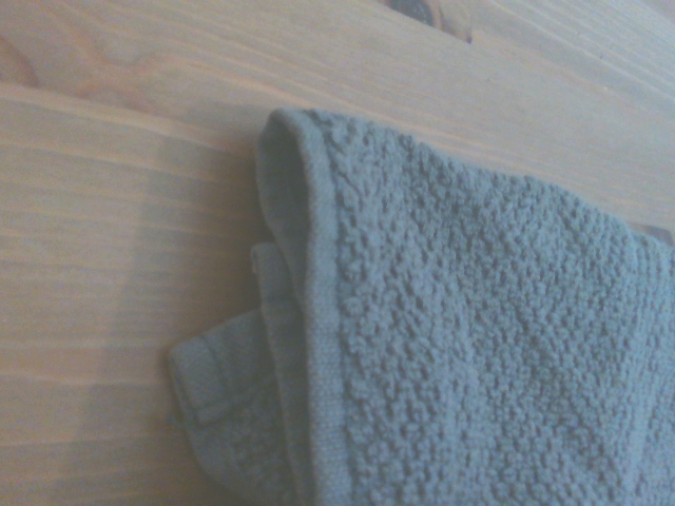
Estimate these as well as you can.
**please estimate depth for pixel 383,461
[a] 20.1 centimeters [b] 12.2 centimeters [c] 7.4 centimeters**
[b]

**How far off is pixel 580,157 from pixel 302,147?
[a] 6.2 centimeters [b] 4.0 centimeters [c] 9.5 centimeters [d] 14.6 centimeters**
[d]

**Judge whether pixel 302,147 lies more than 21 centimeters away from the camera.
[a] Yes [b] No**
[b]

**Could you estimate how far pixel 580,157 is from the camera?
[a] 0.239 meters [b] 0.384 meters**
[a]

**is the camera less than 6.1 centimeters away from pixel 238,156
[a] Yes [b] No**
[b]

